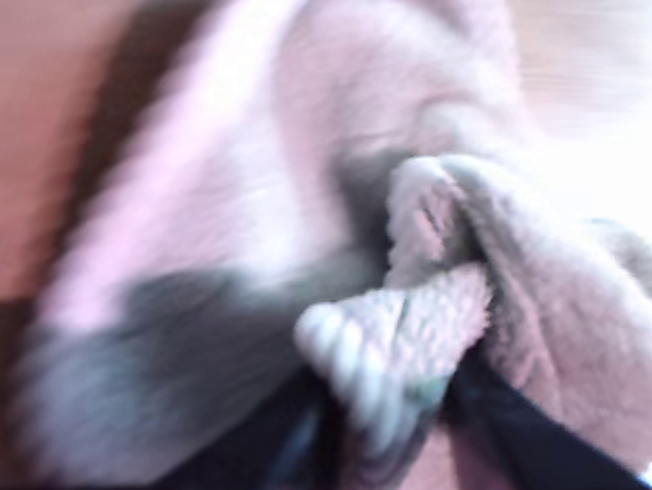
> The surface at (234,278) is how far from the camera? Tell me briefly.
Close to 14.3 cm.
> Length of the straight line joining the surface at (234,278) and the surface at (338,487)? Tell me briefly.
Best guess: 5.2 cm.
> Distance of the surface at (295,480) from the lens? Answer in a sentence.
The surface at (295,480) sits about 9.3 cm away.
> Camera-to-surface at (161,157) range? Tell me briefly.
Close to 13.1 cm.
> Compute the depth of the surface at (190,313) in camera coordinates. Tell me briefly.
Depth: 13.7 cm.
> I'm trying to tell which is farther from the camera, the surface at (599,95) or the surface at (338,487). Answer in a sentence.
I'd go with the surface at (599,95).
